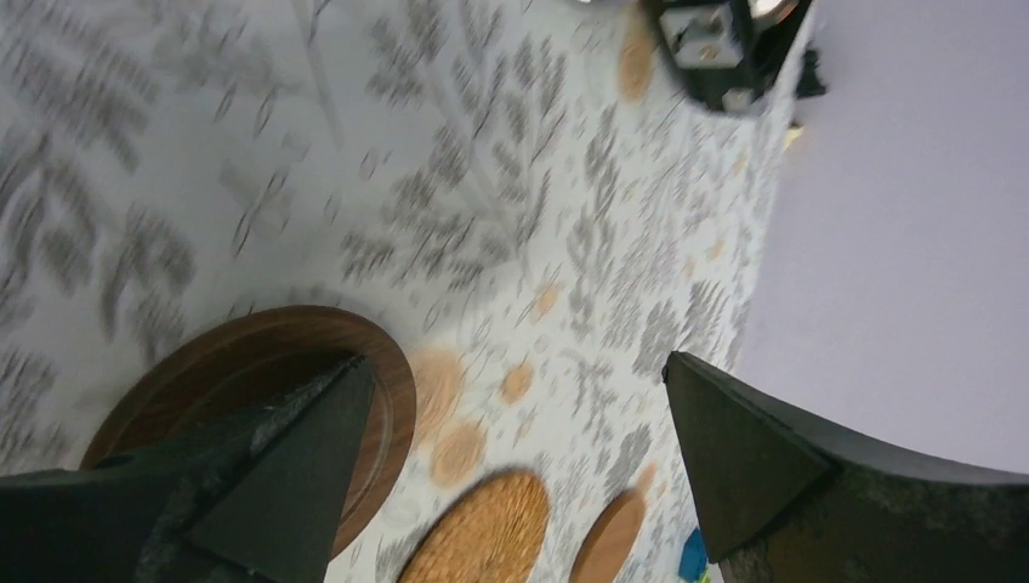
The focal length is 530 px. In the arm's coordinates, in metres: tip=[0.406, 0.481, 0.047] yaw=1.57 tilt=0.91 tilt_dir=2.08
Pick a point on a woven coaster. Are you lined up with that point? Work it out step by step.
Woven coaster: at (481, 547)
Going straight down, the gripper lands at: (426, 316)
Gap right in the picture ~ 0.014 m
Gap up in the picture ~ -0.126 m
Picture right, in the arm's axes = (cos(yaw), sin(yaw)) = (cos(1.57), sin(1.57)) = (0.001, 1.000)
Picture up, in the arm's axes = (-sin(yaw), cos(yaw)) = (-1.000, 0.001)
Move = gap right * picture right + gap up * picture up = 0.014 * (0.001, 1.000) + (-0.126) * (-1.000, 0.001) = (0.126, 0.014) m
Goal = tip + move = (0.406, 0.481) + (0.126, 0.014) = (0.532, 0.495) m
Distance to move = sqrt(0.126**2 + 0.014**2) = 0.127 m
Lined up (within 0.02 m)? 0.127 >= 0.02, so no
